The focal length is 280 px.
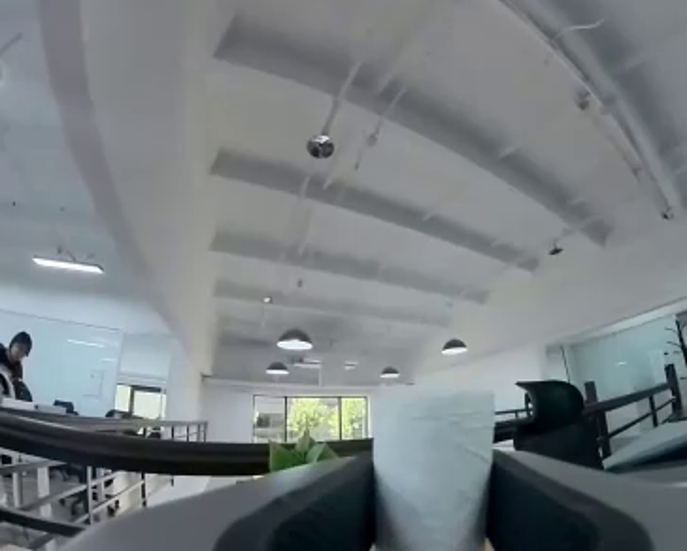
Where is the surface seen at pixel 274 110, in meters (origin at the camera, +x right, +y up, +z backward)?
(-0.692, 1.535, -2.594)

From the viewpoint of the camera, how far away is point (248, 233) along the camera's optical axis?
4.229 m

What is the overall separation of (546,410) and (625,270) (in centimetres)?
424.0

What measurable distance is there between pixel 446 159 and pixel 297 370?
17.397 feet

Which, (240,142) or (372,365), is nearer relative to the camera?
(240,142)

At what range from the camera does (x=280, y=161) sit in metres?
3.148

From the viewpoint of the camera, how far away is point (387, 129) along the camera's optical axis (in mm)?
2527

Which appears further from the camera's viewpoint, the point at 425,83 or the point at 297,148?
the point at 297,148

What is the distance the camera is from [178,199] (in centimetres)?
250.8

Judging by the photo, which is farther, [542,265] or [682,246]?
[542,265]

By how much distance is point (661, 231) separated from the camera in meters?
2.490

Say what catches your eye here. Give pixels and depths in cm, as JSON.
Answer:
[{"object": "small white cylinder", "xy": [433, 489], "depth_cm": 6.8}]

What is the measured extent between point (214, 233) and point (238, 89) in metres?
2.232

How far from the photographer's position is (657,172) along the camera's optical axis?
1934 mm

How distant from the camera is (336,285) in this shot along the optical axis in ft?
16.684

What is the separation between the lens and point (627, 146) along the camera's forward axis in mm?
1818

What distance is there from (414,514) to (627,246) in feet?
16.905

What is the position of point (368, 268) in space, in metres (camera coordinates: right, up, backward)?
(0.417, 0.114, -4.778)
